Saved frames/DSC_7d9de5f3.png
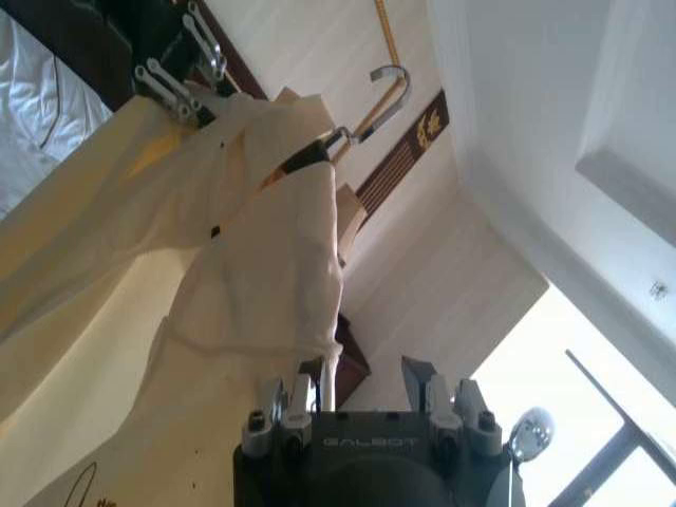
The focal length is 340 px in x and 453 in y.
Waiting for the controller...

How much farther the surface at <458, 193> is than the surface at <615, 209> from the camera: 1.63 metres.
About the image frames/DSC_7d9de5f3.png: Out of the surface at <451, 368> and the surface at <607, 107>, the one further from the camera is the surface at <451, 368>.
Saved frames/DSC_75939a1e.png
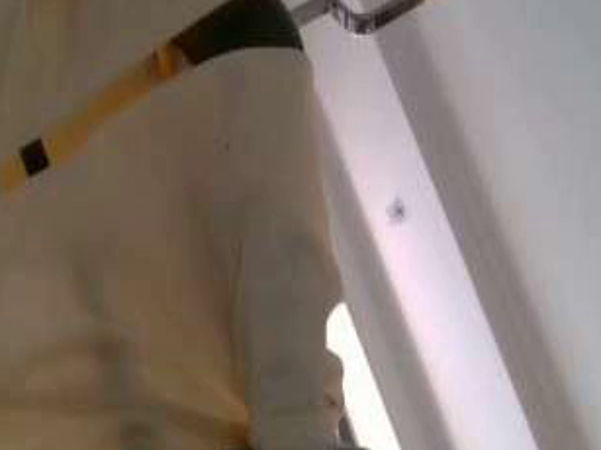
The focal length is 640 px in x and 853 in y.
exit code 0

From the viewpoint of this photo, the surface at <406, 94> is 2.70 metres away.
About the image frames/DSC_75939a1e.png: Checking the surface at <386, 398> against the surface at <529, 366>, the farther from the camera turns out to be the surface at <386, 398>.
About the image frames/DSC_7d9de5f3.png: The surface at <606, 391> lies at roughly 3.72 metres from the camera.
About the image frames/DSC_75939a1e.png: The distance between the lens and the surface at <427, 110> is 2.71 metres.
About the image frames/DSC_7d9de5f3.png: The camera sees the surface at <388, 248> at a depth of 3.58 metres.
